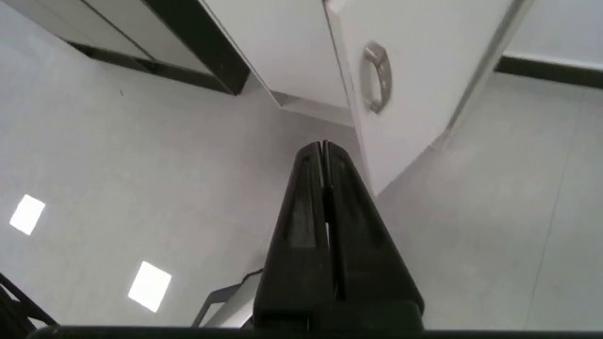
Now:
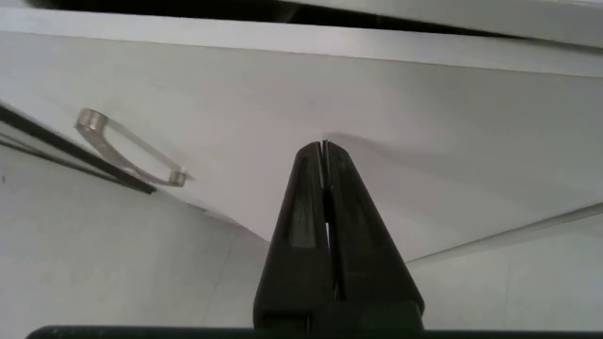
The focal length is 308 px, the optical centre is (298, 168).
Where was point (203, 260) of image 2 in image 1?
[285, 149]
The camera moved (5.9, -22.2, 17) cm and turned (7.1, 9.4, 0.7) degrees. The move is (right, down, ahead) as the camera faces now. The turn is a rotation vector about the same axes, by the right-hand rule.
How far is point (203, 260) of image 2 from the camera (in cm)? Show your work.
Match in image 1: (285, 149)
Lens distortion: small
Corrected for the turn = (285, 149) rotated by (-7.1, -9.4, -0.7) degrees = (233, 188)
Disparity in y = 188 - 260 = -72 px
Pixels from centre = 188 - 168 = 20 px
Depth = (focal length * move down - pixels from centre * move ahead) / disparity = (308 * (-22.2) - 20 * 17) / (-72) = (-6837.6 - 340) / (-72) = -7177.6 / (-72) = 99.7 cm
